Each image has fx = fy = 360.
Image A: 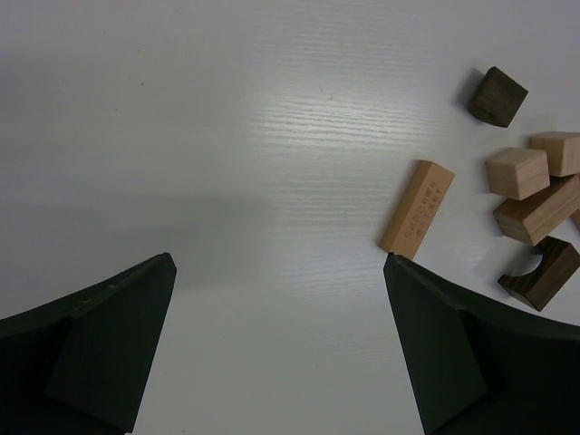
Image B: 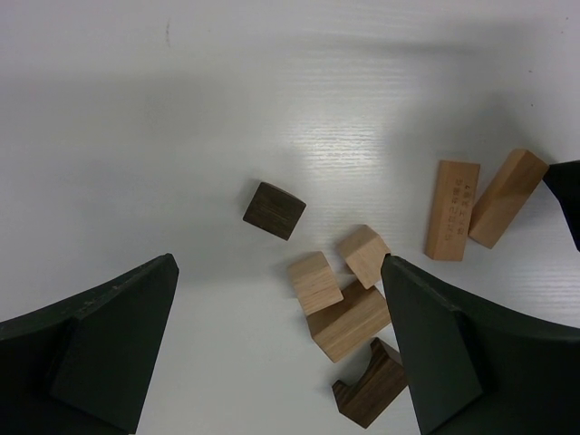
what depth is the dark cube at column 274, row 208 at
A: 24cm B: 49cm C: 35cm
A
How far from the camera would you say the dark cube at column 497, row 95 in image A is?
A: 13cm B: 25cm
B
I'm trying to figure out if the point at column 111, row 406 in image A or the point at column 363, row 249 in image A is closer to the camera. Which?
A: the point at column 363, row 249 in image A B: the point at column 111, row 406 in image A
B
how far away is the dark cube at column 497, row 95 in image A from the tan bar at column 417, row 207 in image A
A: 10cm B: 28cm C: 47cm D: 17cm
A
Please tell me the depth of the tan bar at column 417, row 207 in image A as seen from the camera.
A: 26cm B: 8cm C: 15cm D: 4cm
A
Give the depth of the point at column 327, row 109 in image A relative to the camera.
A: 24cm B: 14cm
A
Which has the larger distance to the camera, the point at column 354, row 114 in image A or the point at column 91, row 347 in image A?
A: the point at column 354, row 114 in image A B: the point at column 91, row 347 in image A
A
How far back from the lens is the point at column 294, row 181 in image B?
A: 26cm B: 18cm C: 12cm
A
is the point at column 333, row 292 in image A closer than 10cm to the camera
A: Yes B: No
B
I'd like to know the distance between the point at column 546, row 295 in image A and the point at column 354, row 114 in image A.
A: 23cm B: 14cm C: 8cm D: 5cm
A
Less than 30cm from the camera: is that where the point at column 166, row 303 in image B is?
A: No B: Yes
B
